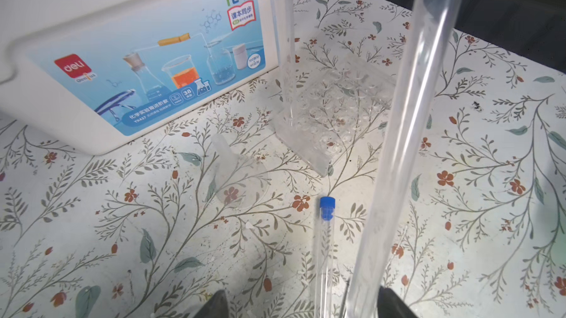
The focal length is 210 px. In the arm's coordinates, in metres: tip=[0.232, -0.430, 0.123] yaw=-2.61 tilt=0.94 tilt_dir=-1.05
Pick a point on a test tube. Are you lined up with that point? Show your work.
Test tube: at (324, 226)
Spot straight below the gripper: (300, 299)
Error right in the image ≈ 0.025 m
Error up in the image ≈ 0.060 m
Image right, in the arm's axes = (cos(yaw), sin(yaw)) = (cos(-2.61), sin(-2.61)) = (-0.862, -0.507)
Image up, in the arm's axes = (-sin(yaw), cos(yaw)) = (0.507, -0.862)
Move = error right × image right + error up × image up = 0.025 × (-0.862, -0.507) + 0.060 × (0.507, -0.862) = (0.009, -0.064) m
Goal = tip + move = (0.232, -0.430) + (0.009, -0.064) = (0.241, -0.494) m
Distance to move = √(0.009² + (-0.064)²) = 0.065 m
Lined up (within 0.02 m)? 0.065 ≥ 0.02, so no
